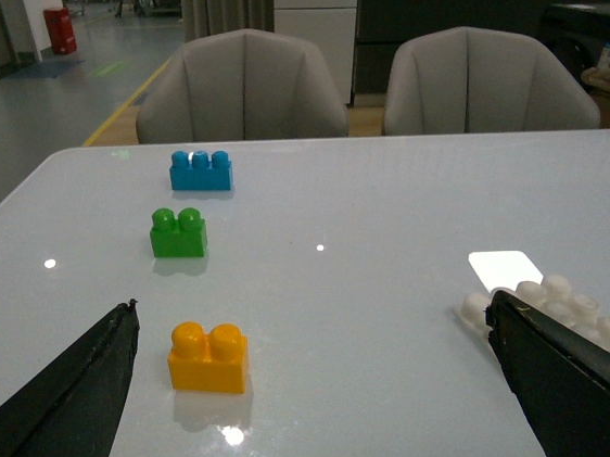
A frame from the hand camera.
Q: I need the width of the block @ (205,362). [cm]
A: Around 6.5 cm across.
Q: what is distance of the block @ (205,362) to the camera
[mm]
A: Roughly 357 mm from the viewpoint.
